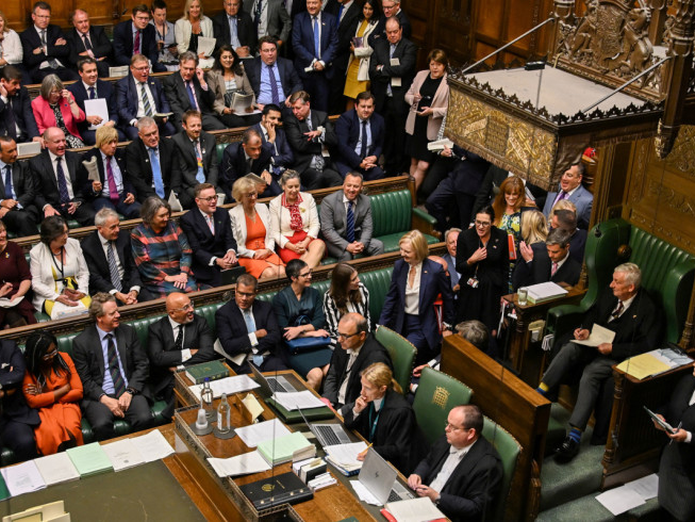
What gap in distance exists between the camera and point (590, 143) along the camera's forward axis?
389cm

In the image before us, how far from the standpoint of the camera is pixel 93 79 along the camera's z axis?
853 cm

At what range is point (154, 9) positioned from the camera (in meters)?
9.62

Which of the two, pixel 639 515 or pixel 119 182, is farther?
pixel 119 182

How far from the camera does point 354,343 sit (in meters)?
5.63

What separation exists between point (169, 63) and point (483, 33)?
3152 mm

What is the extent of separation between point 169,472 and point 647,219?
3262 millimetres

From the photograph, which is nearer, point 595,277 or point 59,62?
point 595,277

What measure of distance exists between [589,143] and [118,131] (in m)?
5.69

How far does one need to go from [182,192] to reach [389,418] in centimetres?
341

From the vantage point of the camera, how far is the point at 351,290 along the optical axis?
6.25 metres

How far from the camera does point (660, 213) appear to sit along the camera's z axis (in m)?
5.90

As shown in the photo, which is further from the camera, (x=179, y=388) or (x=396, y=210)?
(x=396, y=210)

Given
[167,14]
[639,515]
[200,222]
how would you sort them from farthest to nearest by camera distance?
[167,14] > [200,222] > [639,515]

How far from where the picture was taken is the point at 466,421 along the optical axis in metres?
4.69

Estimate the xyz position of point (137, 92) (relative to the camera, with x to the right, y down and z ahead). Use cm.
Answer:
(-186, -150, 858)

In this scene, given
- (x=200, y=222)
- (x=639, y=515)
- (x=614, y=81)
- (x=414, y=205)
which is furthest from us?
(x=414, y=205)

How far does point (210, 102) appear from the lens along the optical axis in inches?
357

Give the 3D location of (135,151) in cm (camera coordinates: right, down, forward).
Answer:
(-168, -87, 767)

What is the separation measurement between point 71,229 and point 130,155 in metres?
0.83

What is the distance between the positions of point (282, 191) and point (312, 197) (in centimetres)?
60

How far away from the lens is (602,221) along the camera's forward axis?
6.19 m

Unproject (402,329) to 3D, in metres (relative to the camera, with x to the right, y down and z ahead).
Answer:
(0.37, 0.45, 6.40)
